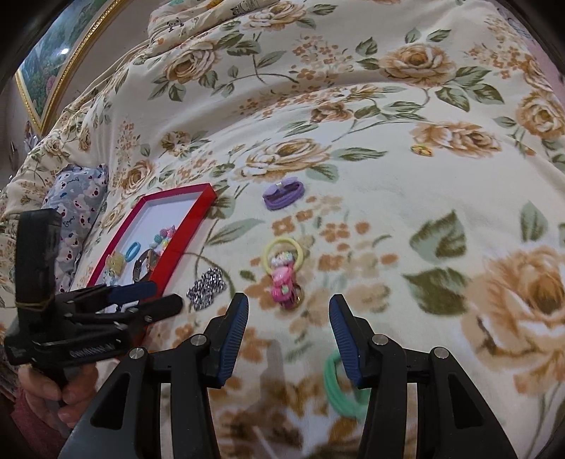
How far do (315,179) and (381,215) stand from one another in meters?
0.100

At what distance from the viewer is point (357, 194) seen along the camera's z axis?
0.719 ft

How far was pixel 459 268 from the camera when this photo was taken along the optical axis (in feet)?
0.422

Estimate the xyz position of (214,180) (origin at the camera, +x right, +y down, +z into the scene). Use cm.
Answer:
(-13.1, -11.2, 36.8)

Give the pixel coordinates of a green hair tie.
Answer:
(339, 385)

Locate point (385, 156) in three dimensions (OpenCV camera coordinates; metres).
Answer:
(0.125, -0.109, 0.241)

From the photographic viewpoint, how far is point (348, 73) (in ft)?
1.225

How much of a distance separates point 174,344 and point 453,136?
44.0cm

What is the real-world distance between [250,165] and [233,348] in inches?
12.57

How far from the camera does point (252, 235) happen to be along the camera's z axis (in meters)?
0.242

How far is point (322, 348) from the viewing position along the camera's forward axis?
135 millimetres

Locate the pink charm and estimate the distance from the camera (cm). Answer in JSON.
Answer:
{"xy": [283, 282], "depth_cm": 17.2}

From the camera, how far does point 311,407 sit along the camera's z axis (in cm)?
10.7

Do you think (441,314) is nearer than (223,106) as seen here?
Yes

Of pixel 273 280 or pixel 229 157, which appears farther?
pixel 229 157

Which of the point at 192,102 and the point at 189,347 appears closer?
the point at 189,347

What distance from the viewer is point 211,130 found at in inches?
20.25

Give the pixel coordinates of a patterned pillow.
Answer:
(76, 198)

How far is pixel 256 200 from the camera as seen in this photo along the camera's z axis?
0.280 metres

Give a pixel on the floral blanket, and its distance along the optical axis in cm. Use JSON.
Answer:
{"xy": [388, 198], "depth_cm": 20.0}

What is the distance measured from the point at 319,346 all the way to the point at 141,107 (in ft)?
2.449
